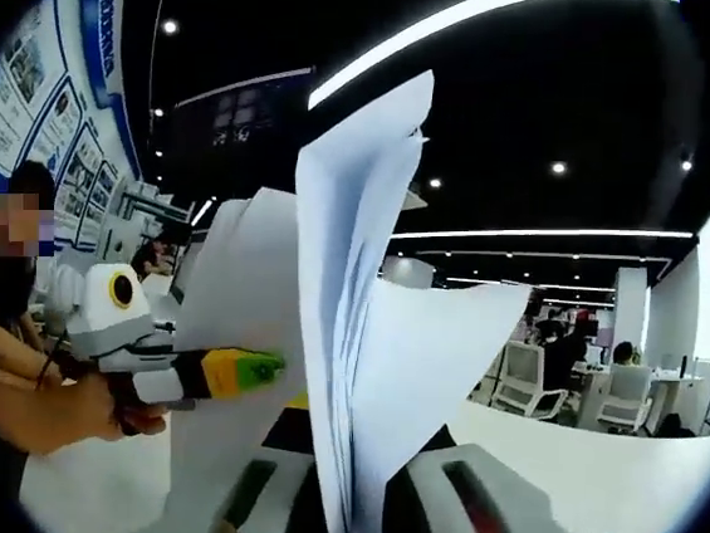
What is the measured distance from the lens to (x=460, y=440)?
0.518 metres

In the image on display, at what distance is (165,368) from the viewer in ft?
0.404

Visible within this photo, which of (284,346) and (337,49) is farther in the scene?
(337,49)

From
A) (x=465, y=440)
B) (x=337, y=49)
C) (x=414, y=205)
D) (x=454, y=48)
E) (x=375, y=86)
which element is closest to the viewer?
(x=465, y=440)

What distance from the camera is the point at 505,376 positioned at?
1872 millimetres

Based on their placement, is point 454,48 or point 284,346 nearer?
point 284,346

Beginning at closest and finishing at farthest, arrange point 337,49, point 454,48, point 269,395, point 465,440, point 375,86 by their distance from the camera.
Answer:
point 269,395 < point 465,440 < point 454,48 < point 337,49 < point 375,86

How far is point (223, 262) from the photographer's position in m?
0.157

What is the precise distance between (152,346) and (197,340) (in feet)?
0.172

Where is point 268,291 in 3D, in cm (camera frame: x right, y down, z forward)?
(-5.4, 1.5, 15.8)

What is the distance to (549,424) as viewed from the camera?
0.586m

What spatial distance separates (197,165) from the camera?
0.679 metres

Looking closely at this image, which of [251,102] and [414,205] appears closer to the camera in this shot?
[251,102]

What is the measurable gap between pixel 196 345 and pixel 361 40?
7.607 ft

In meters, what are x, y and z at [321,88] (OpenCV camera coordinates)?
(-0.277, -1.425, 1.762)

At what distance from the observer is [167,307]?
1.874 ft

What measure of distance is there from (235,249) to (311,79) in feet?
2.044

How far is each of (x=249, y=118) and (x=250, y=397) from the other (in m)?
0.712

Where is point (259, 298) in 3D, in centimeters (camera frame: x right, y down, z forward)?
(-6.0, 2.0, 15.7)

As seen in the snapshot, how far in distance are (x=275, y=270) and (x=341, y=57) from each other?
2.397 metres

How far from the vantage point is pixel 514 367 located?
1787 millimetres

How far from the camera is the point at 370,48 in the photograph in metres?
1.300

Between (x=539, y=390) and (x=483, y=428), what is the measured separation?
4.475ft
